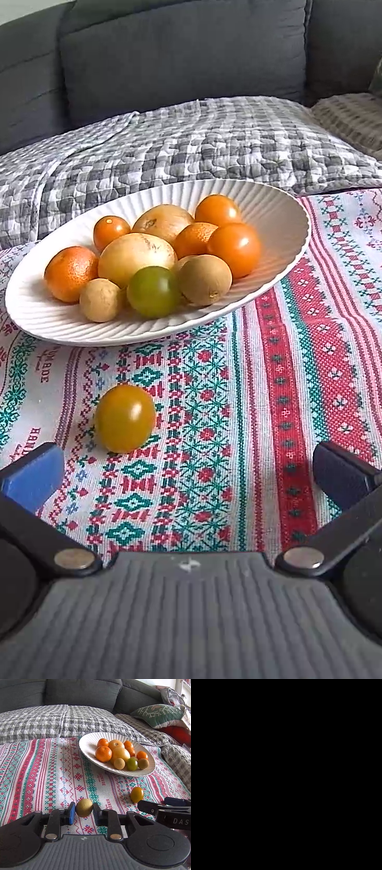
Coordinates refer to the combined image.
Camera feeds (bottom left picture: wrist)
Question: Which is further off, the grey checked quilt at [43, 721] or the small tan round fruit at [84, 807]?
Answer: That would be the grey checked quilt.

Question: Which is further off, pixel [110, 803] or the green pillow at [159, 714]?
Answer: That would be the green pillow at [159, 714].

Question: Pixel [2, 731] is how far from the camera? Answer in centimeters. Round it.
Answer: Pixel [2, 731] sits about 27 centimeters away.

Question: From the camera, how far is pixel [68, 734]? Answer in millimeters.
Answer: It's 344 millimeters away.

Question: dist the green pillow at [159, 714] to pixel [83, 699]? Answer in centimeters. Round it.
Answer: Roughly 53 centimeters in a straight line.

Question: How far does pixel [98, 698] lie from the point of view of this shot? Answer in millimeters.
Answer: I'd estimate 684 millimeters.

